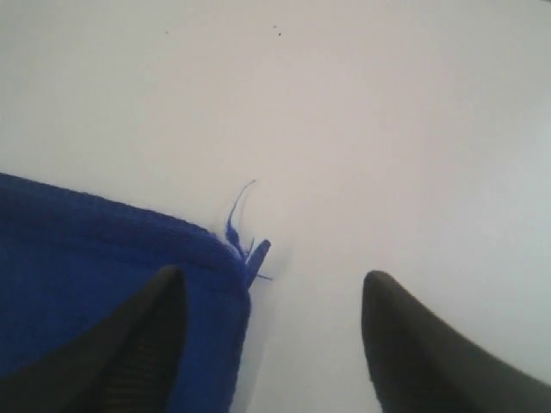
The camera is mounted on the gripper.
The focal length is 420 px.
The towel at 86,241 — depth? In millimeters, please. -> 173mm
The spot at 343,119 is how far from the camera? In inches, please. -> 8.7in
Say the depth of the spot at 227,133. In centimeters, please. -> 20.9cm
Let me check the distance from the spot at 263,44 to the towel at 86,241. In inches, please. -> 5.6in
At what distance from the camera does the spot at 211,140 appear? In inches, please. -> 8.1in
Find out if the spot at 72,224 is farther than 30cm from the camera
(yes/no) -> No
